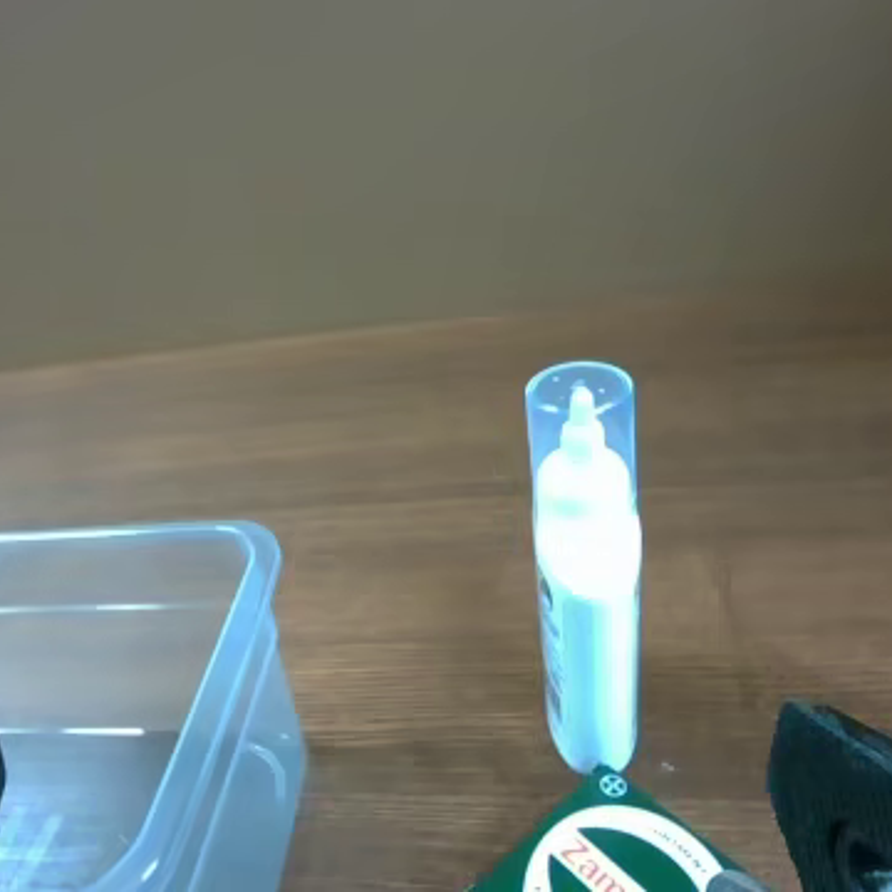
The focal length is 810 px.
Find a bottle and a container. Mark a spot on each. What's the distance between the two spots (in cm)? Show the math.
Bottle: at (581, 392), depth ≈ 21.2 cm
Container: at (102, 628), depth ≈ 29.8 cm
Offset across the image ≈ 17.9 cm
Depth offset = 29.8 - 21.2 = 8.6 cm
Total distance = √(offset across the image² + depth offset²) = √(17.9² + 8.6²) = 19.9 cm
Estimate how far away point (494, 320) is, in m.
0.590
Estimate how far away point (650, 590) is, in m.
0.341
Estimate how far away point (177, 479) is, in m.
0.482
